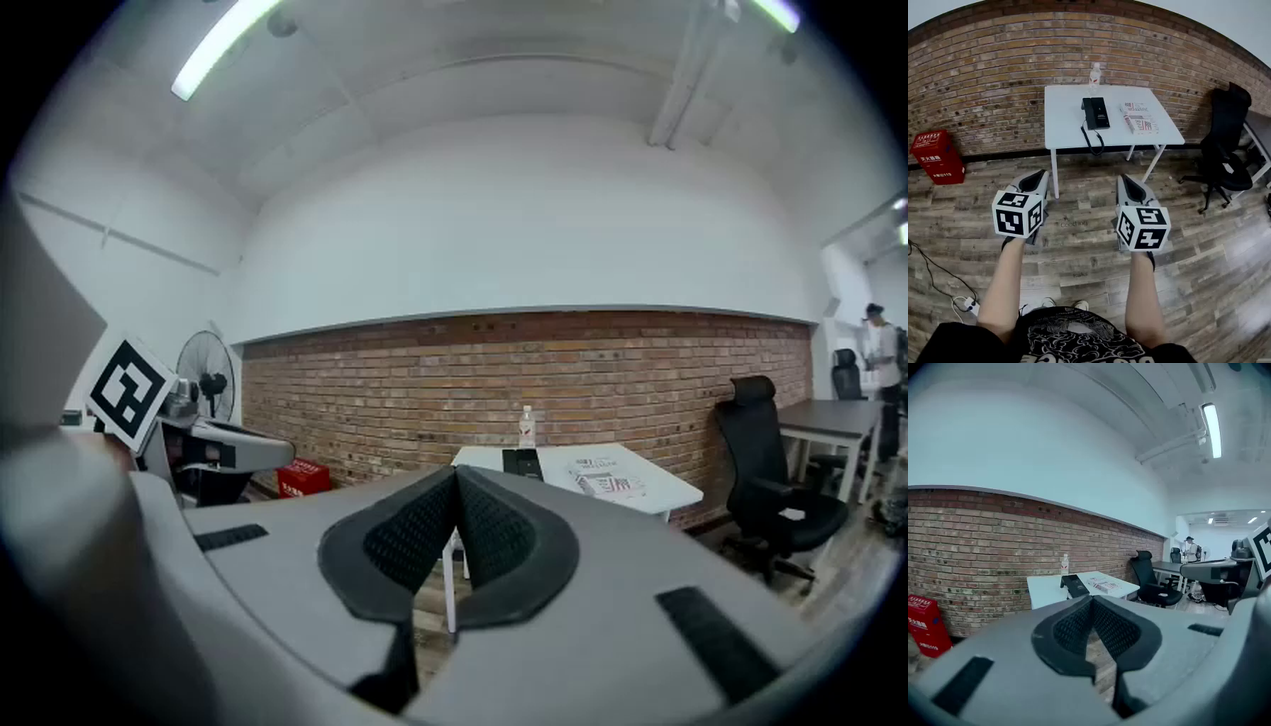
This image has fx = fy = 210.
[request] How far apart are the telephone seen at 524,464 and point 352,197 in real space, point to point? Give it in millimetres. Reply in plain English.
[reply] approx 1942mm
[request] How far apart are point 626,420 and point 608,184 in real space, point to point? Give it in millimetres. Reply in plain English.
[reply] approx 1345mm
[request] How far apart are point 270,477 and point 396,384 in real space, point to point? Give it in millimetres. Reply in plain English.
[reply] approx 1601mm
[request] How far apart are point 296,187 and point 513,376 in real space, point to point? Give it in millimetres. Reply in plain English.
[reply] approx 2682mm
[request] Give me the depth of point 296,187. Give it in millimetres. Reply in plain English.
[reply] Around 1514mm.
[request] Could you estimate how far point 352,197 is from the camera? Give it in millimetres. Reply in plain English.
[reply] The camera is 1270mm from point 352,197.
[request] Point 396,384 — depth? Give it in millimetres. Reply in plain English.
[reply] It's roughly 1214mm from the lens.
[request] For the telephone seen at 524,464 and point 270,477, which is farther from the camera? Reply in plain English.
[reply] Point 270,477, by depth.
